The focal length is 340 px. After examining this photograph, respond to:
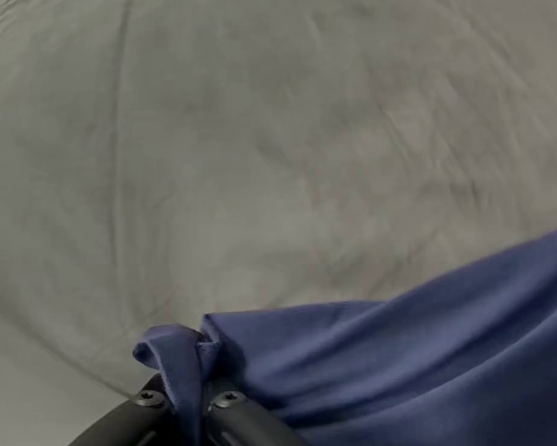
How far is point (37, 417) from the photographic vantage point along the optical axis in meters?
0.085

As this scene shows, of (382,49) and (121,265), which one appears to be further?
(382,49)

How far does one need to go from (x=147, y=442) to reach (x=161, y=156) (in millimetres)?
107

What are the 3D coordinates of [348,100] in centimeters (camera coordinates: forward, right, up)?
(14.4, 3.2, 5.2)

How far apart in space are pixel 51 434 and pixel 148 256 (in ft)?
0.241

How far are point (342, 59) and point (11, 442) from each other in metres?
0.218

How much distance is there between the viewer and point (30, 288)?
0.109 m

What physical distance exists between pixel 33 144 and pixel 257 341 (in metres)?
0.153

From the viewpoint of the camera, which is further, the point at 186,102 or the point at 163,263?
the point at 186,102

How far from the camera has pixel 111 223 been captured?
0.121m

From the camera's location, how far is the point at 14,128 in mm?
156

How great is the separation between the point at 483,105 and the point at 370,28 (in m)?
0.075

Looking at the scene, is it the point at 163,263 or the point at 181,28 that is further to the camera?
the point at 181,28

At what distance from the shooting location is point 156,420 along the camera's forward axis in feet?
0.244

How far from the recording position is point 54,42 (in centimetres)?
20.1

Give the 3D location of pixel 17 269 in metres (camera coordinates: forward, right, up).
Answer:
(0.113, -0.106, -0.020)

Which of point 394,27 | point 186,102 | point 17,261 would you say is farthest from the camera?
point 394,27

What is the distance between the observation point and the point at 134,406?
0.252ft

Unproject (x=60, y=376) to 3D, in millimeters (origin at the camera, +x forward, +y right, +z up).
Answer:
(93, -72, -54)

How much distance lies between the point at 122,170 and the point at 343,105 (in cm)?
9.8

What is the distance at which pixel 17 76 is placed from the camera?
18.5 centimetres

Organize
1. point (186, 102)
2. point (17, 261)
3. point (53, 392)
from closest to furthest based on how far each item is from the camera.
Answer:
point (53, 392) < point (17, 261) < point (186, 102)

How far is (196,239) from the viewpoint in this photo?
4.56 inches
